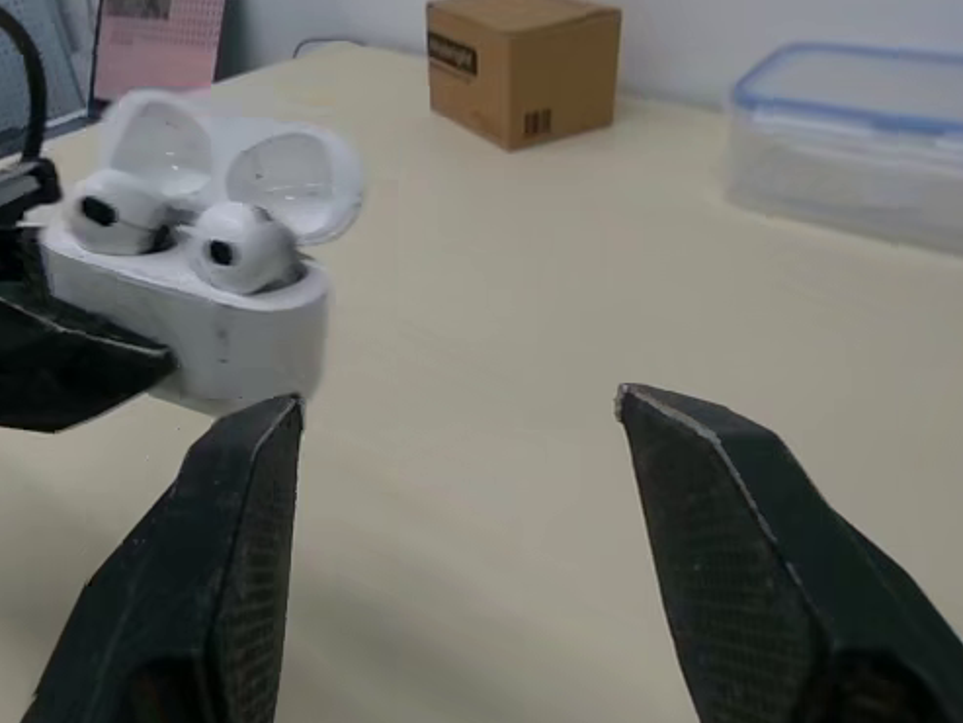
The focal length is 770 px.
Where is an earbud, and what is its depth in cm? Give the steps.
Position in the image: (245, 253)
Endpoints: (192, 248), (295, 248)
Size in the image = 295 - 192 = 103 px
Physical size ≈ 1.8 cm
Depth = focal length * physical size / size in the image = 770 * 1.8 / 103 = 13.5 cm
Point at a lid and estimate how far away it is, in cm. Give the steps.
Position in the image: (295, 170)
Endpoints: (102, 126), (361, 200)
Size in the image = sqrt((361 - 102)^2 + (200 - 126)^2) = 269 px
Physical size ≈ 5.2 cm
Depth = focal length * physical size / size in the image = 770 * 5.2 / 269 = 14.9 cm
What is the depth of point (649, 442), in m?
0.093
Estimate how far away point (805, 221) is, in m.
0.482
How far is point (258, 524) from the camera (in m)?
0.074
